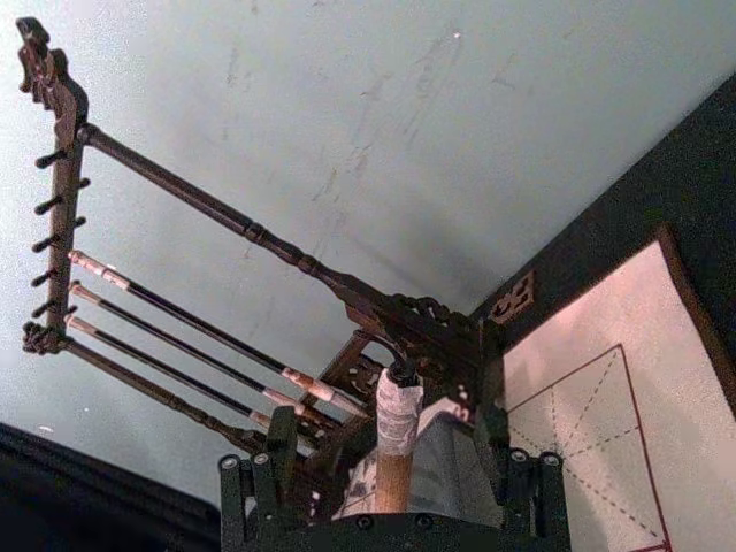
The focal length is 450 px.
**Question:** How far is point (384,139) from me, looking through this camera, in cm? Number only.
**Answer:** 35.4

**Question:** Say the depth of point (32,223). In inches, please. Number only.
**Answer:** 20.7

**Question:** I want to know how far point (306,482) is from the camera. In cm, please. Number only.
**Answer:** 46.1

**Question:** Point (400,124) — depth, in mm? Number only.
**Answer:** 343

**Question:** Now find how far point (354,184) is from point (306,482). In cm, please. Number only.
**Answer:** 30.3

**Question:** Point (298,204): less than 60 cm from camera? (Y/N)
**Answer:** Y

